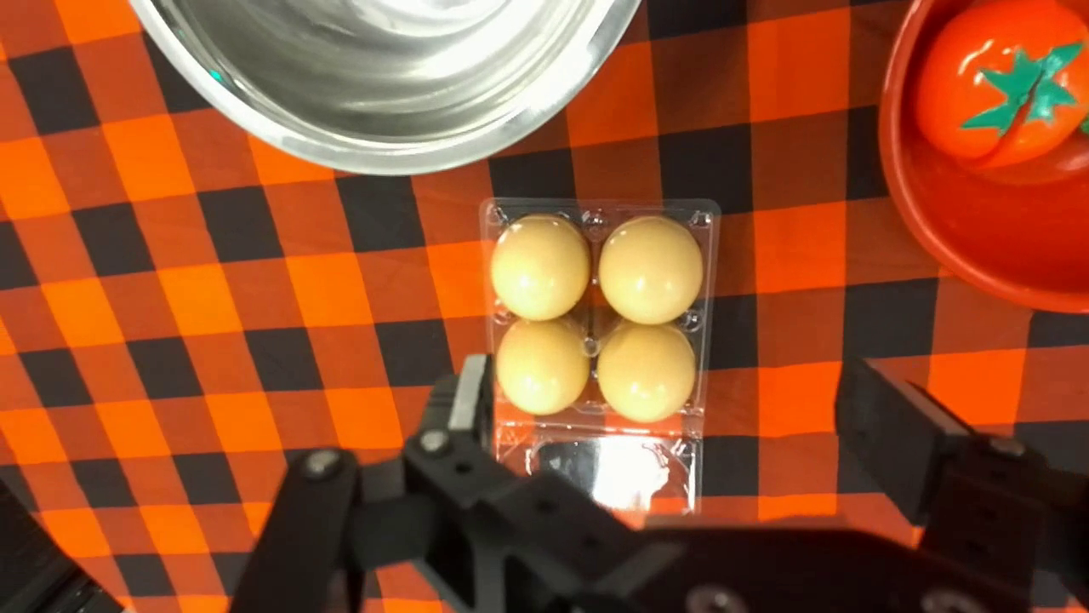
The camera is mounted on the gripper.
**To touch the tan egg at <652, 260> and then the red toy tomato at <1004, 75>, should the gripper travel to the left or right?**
right

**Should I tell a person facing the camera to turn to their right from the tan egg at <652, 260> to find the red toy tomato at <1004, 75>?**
no

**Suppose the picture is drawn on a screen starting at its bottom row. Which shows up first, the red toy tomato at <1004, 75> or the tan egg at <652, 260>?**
the tan egg

